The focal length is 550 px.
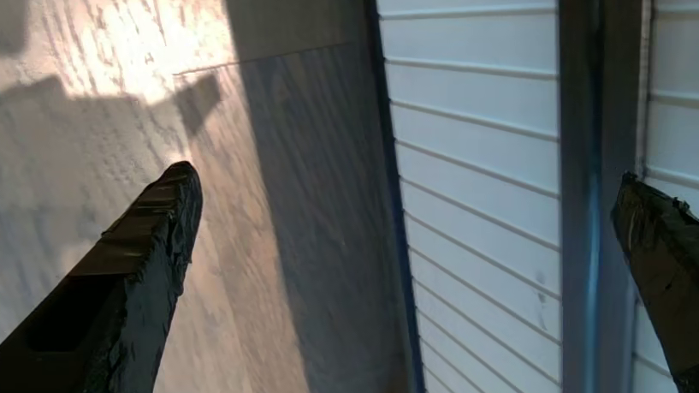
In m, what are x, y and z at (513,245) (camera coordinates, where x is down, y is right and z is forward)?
(0.020, 0.066, 0.220)

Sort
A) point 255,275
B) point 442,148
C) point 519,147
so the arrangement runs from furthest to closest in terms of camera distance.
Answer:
point 255,275, point 442,148, point 519,147

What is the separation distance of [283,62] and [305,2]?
43 millimetres

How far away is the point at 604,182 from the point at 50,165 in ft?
1.02

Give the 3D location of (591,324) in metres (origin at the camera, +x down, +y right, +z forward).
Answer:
(0.041, 0.077, 0.172)

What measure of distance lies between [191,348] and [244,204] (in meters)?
0.12

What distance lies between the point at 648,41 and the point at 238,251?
0.31 meters

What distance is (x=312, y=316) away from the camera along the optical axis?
0.44 metres

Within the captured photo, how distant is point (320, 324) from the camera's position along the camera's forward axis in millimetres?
447

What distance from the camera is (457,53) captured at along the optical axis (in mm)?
223

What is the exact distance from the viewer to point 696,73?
0.440ft

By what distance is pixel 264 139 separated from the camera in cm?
39.2

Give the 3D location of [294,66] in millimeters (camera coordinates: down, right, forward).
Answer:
(-90, -38, 389)

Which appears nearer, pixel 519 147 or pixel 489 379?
pixel 519 147

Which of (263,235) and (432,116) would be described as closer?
(432,116)

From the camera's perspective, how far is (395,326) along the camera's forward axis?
1.577ft

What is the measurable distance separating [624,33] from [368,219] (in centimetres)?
31.2

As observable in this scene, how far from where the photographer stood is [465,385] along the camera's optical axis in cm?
29.1

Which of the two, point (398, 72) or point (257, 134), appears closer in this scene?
point (398, 72)

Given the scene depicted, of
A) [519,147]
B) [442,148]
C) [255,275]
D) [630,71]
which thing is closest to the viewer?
[630,71]

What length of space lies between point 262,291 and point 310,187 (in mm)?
87

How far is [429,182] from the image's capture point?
0.27 meters

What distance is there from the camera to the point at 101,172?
350mm
